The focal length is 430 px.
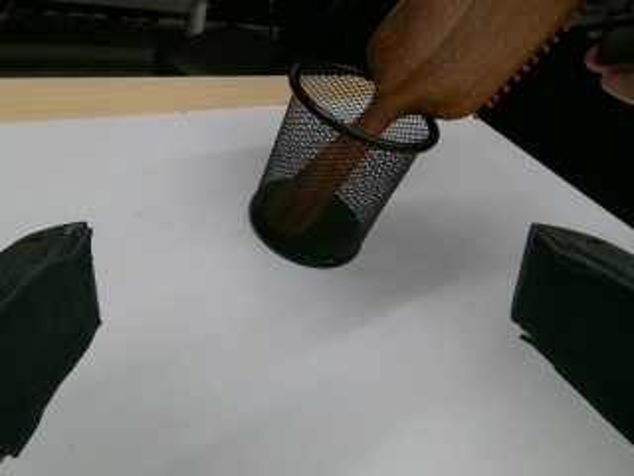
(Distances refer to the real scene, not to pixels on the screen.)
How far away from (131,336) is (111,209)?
0.297ft

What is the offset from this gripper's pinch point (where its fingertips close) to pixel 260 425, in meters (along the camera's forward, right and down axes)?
(0.082, -0.025, 0.083)

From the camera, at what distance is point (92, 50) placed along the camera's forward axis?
1.66m

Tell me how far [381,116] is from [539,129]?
18.59 inches

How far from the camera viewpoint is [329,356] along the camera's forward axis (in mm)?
234

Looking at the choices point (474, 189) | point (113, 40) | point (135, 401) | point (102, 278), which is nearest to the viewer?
point (135, 401)

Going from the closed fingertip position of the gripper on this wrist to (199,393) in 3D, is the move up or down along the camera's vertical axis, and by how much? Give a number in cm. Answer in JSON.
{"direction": "down", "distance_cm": 7.0}

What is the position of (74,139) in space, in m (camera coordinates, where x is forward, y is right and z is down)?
(0.286, -0.170, -0.069)

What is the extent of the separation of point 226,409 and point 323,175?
5.02 inches

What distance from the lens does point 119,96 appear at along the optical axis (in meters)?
0.38

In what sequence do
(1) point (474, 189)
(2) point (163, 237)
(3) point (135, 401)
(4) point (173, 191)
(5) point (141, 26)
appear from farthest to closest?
(5) point (141, 26), (1) point (474, 189), (4) point (173, 191), (2) point (163, 237), (3) point (135, 401)

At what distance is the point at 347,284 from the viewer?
27.9cm

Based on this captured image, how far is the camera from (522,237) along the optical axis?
0.40 m

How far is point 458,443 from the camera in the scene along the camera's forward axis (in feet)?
0.74

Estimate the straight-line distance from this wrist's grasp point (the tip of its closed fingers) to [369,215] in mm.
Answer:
152

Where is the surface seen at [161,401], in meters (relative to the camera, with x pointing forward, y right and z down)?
(0.185, -0.069, 0.073)

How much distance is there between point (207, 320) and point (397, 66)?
181 millimetres

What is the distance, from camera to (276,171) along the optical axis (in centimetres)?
25.5

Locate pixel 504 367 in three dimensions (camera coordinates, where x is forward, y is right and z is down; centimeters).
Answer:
(27.6, 11.5, 8.0)

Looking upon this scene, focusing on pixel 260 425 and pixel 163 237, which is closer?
pixel 260 425

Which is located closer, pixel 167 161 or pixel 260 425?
pixel 260 425

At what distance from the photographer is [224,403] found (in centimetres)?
19.5

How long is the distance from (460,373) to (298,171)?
0.496ft

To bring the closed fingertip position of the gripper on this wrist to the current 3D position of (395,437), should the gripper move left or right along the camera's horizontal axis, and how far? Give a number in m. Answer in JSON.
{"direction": "right", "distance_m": 0.039}

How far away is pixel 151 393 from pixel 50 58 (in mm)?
1788

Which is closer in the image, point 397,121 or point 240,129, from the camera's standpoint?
point 397,121

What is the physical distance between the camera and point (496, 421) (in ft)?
0.80
